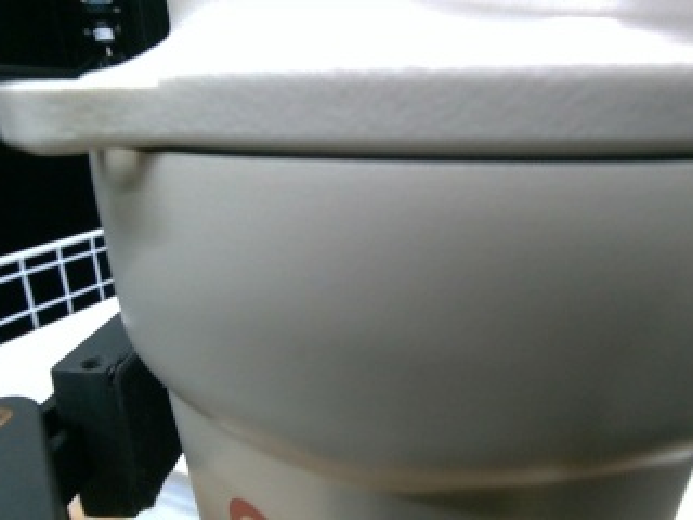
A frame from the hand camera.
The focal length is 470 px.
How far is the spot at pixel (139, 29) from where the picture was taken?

Around 1.23 metres.

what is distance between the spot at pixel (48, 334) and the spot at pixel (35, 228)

1.08 metres

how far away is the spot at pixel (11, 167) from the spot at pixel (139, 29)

That's roughly 0.46 metres.

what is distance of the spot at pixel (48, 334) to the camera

I'd say 0.32 metres.

